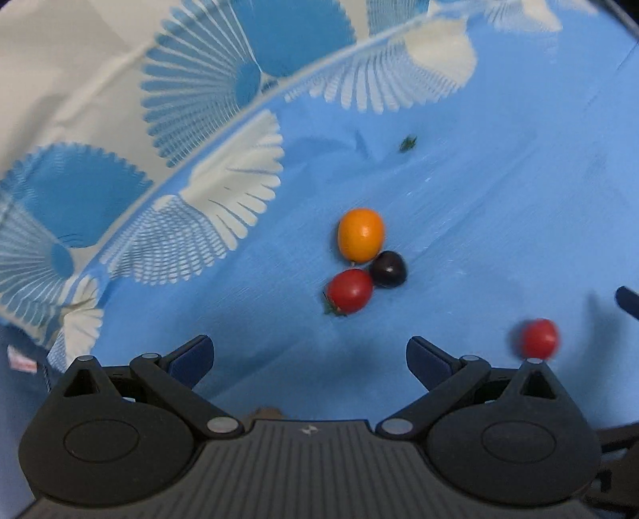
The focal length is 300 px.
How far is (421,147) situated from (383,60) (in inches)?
5.49

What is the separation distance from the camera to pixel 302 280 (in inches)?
9.49

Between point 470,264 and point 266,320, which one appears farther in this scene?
point 266,320

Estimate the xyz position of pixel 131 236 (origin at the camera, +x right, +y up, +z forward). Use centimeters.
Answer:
(-20.8, 3.5, 29.7)

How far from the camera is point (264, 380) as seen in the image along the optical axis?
0.229 m

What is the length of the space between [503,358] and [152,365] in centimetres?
22.0

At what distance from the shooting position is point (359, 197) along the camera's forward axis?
0.803 ft

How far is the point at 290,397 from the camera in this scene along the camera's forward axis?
220 mm

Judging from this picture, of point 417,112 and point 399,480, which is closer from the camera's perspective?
point 399,480

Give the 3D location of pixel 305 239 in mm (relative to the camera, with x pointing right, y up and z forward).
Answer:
(-5, 23, 249)

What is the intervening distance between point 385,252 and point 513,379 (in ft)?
0.494

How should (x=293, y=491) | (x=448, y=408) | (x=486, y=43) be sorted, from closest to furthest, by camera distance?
(x=293, y=491) < (x=448, y=408) < (x=486, y=43)

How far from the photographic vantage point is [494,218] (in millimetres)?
209

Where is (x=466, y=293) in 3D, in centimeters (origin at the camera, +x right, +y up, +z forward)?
(11.7, -2.0, 20.2)

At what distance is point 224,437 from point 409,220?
0.212 meters

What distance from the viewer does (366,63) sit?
28.2 cm

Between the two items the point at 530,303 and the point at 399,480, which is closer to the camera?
the point at 399,480

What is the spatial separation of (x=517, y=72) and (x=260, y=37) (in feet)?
1.003

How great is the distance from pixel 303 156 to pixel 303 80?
11.2cm

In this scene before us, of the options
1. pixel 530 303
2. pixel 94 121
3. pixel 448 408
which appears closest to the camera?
pixel 448 408

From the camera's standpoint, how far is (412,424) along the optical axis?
0.197 ft

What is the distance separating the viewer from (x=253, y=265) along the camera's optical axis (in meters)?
0.257

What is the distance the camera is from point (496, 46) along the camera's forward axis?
0.252 meters
